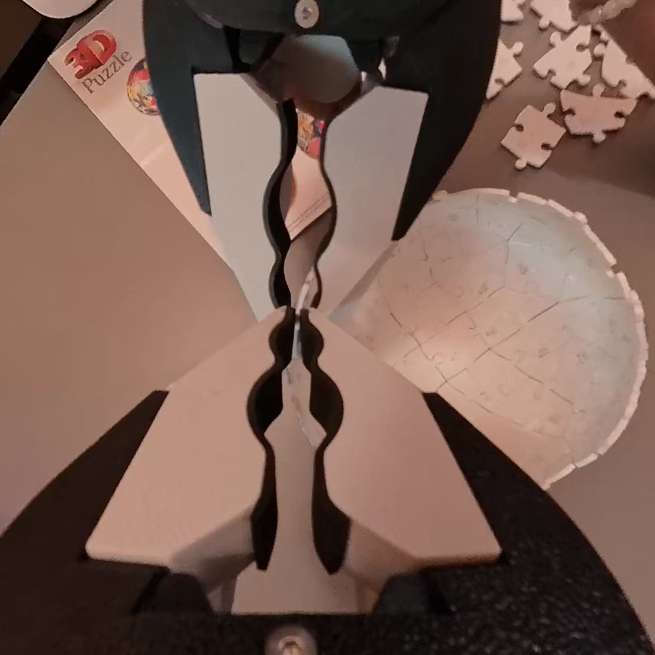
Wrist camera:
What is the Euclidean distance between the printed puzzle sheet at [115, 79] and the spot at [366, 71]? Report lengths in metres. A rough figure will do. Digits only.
0.25
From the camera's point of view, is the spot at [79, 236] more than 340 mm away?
No
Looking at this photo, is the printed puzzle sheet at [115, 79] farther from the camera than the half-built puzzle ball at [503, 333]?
Yes
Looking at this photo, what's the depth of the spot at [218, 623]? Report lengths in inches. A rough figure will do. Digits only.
2
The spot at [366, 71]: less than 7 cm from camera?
No
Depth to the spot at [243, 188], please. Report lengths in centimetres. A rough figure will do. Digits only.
14
